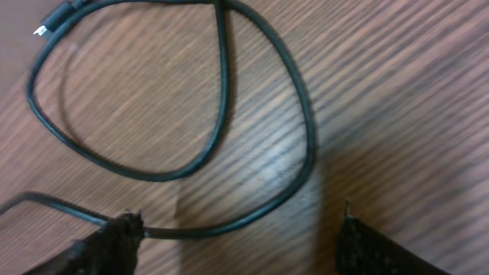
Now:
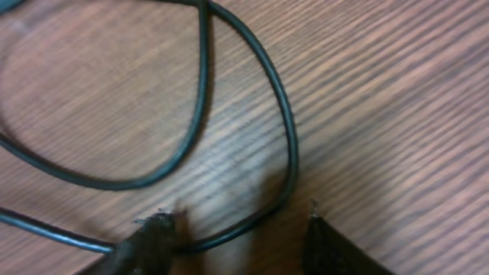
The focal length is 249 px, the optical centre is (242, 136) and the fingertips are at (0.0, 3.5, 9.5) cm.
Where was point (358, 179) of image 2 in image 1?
[387, 158]
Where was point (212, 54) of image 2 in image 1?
[231, 50]
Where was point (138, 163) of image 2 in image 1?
[177, 156]
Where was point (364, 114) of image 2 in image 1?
[391, 90]
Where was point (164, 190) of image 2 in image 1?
[201, 179]
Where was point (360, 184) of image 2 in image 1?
[389, 163]
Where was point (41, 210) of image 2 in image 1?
[108, 200]
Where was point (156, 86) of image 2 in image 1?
[186, 86]
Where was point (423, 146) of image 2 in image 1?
[462, 118]
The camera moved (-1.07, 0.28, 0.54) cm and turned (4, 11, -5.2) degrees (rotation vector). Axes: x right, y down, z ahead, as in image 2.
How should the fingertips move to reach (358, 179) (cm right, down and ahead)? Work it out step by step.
Match in image 1: (387, 158)
Lens distortion: small
With the camera's turn undone = (387, 158) rotated by (-4, -11, 5.2) degrees = (327, 183)
Shift in x = 327 - 358 = -31 px
Pixels from centre = 327 - 242 = 85 px
Depth = (focal length · move right - pixels from centre · move ahead) / shift = (249 · (-1.07) - 85 · 0.54) / (-31) = (-266.43 - 45.9) / (-31) = -312.33 / (-31) = 10.1 cm
Right of the camera = (x - centre x) · depth / focal length = (358 - 242) · 10.1 / 249 = 4.7 cm
Down from the camera = (y - centre y) · depth / focal length = (179 - 136) · 10.1 / 249 = 1.7 cm
Offset = (right, down, depth) - fingertips = (4.7, 1.7, 10.1) - (0.0, 3.5, 9.5) = (4.7, -1.8, 0.6) cm
Between the fingers? maybe
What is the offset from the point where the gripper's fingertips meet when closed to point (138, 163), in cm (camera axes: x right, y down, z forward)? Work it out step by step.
Match in image 1: (177, 156)
Lens distortion: small
With the camera's turn undone = (177, 156) rotated by (-4, -11, 5.2) degrees = (119, 167)
Shift in x = 119 - 138 = -19 px
Pixels from centre = 119 - 242 = -123 px
Depth = (focal length · move right - pixels from centre · move ahead) / shift = (249 · (-1.07) - (-123) · 0.54) / (-19) = (-266.43 - (-66.42)) / (-19) = -200.01 / (-19) = 10.5 cm
Right of the camera = (x - centre x) · depth / focal length = (138 - 242) · 10.5 / 249 = -4.4 cm
Down from the camera = (y - centre y) · depth / focal length = (163 - 136) · 10.5 / 249 = 1.1 cm
Offset = (right, down, depth) - fingertips = (-4.4, 1.1, 10.5) - (0.0, 3.5, 9.5) = (-4.4, -2.4, 1.0) cm
Between the fingers? no
